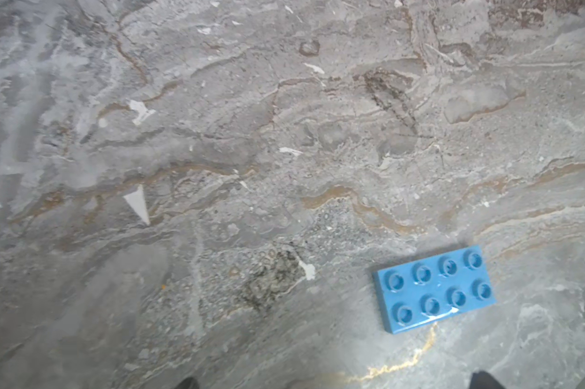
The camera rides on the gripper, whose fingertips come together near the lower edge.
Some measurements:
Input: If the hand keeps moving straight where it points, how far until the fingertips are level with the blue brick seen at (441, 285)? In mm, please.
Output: 73 mm along the approach axis.
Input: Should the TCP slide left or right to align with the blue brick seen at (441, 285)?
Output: Easy: right.
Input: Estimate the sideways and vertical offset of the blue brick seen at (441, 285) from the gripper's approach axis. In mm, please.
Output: It's 57 mm right and 23 mm down in the gripper's frame.
